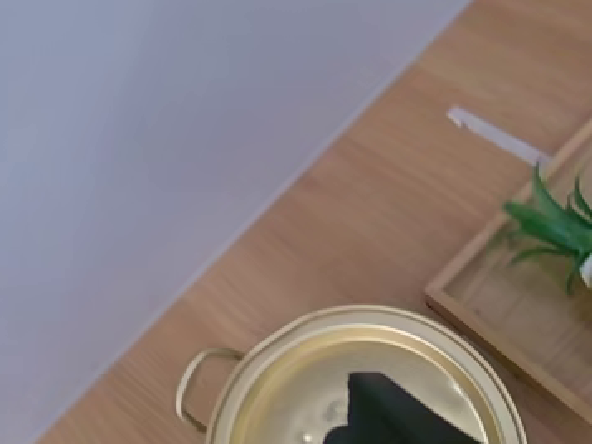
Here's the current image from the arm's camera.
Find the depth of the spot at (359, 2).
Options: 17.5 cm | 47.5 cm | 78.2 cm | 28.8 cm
47.5 cm

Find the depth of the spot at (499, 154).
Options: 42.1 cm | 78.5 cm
42.1 cm

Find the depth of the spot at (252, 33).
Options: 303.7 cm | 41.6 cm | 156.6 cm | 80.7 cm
41.6 cm

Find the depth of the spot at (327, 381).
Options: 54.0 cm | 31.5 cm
31.5 cm

